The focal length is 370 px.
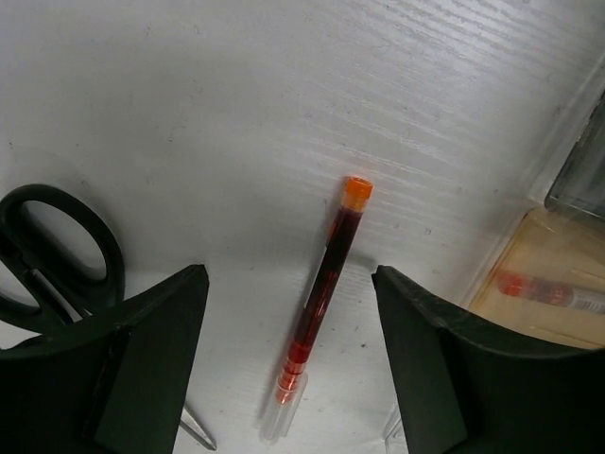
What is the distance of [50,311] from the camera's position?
15.0cm

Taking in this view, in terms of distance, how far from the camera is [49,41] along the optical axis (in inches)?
4.56

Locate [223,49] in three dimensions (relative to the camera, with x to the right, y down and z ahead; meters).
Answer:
(-0.026, -0.059, 0.119)

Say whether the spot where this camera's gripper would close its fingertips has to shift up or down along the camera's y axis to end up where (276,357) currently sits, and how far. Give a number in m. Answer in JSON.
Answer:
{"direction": "down", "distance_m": 0.042}

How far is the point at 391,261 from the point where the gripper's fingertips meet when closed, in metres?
0.042

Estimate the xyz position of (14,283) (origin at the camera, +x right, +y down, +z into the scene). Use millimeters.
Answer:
(-120, 21, 151)

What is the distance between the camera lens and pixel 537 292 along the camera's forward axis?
15.8cm

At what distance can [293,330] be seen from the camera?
16.6cm

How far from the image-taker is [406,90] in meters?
0.126

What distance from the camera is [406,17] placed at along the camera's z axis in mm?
117

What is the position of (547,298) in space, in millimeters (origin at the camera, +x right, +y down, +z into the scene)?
(106, 29, 160)

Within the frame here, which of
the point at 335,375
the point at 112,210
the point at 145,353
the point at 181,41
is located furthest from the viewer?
the point at 335,375

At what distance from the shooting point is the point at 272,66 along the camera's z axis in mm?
121

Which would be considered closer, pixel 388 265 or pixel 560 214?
pixel 560 214

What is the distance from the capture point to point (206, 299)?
14.9cm

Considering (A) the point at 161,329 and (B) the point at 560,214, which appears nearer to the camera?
(A) the point at 161,329

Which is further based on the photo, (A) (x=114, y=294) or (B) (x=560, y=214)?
(A) (x=114, y=294)

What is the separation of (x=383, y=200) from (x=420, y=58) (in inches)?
1.98

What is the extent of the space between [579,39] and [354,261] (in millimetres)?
108

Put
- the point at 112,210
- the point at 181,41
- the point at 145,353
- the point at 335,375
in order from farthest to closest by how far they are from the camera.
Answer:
1. the point at 335,375
2. the point at 112,210
3. the point at 181,41
4. the point at 145,353

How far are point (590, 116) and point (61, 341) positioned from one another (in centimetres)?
17.1

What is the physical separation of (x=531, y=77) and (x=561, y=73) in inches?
0.40

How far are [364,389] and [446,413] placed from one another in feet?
0.371

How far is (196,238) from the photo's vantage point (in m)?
0.146

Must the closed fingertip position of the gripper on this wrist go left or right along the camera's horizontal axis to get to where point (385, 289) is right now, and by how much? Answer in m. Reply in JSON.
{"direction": "right", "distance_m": 0.035}

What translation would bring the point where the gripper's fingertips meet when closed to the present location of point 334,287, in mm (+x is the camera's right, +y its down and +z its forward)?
(18, 6, 3)

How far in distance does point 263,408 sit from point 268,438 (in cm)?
2.3
